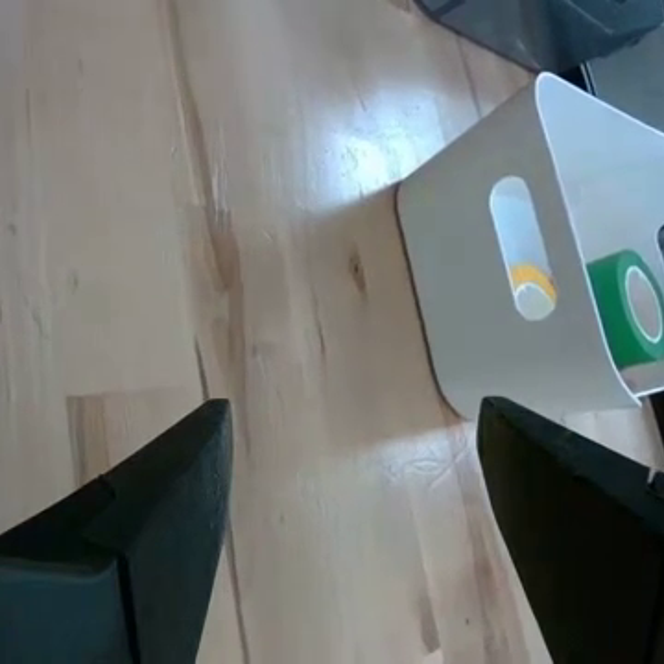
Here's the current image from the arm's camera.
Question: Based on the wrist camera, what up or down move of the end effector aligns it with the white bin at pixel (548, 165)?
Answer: 3.6cm up.

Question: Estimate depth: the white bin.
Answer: 22.4cm.

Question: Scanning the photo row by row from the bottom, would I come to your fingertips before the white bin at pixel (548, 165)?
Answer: Yes.

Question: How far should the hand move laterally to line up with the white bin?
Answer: 7.7cm to the right.

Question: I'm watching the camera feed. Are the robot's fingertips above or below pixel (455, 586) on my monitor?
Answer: Above.

